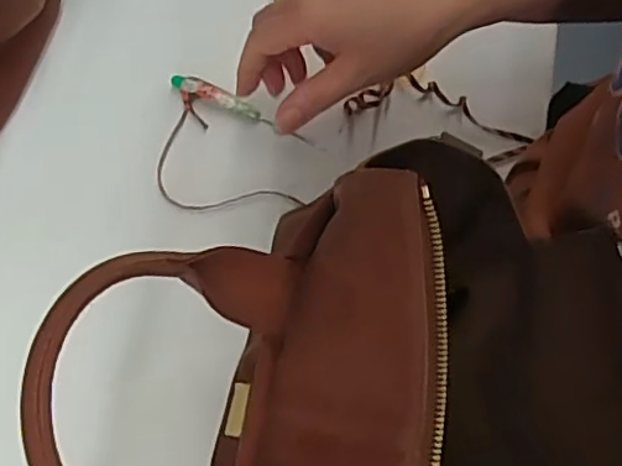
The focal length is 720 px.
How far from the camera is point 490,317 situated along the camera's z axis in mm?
319

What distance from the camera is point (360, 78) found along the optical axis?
15.23 inches

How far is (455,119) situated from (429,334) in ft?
0.771

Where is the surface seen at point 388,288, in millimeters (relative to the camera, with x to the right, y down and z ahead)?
(32, 22, 306)

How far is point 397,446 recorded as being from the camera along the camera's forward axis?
30.9 cm

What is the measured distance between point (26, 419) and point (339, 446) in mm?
125

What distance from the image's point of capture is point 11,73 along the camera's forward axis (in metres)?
0.467

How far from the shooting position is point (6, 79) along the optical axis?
0.465m

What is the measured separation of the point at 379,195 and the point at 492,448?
117mm

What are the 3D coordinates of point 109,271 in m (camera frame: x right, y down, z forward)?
(-0.081, 0.014, 0.289)

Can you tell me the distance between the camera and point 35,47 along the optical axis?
1.569 ft

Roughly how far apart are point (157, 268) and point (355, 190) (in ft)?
0.293

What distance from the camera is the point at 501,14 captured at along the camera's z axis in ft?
1.233

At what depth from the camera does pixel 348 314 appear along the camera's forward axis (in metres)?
0.317

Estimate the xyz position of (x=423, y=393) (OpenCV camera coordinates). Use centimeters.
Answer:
(4.5, 6.3, 30.6)

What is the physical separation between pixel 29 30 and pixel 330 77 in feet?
0.728

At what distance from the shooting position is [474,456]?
0.326 m
